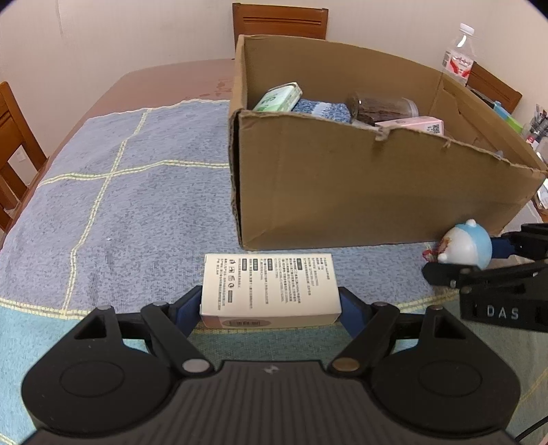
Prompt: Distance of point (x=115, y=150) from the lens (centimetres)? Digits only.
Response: 24.2

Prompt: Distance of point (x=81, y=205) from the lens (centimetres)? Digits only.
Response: 19.1

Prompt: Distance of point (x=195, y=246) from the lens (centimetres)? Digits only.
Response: 17.4

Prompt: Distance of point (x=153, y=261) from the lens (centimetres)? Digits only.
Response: 16.4

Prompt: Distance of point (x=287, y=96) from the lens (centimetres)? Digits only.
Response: 24.1

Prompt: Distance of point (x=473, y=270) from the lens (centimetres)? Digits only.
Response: 13.1

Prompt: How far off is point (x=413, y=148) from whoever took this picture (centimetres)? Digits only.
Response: 10.5

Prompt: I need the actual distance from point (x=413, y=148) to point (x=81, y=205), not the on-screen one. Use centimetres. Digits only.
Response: 26.3

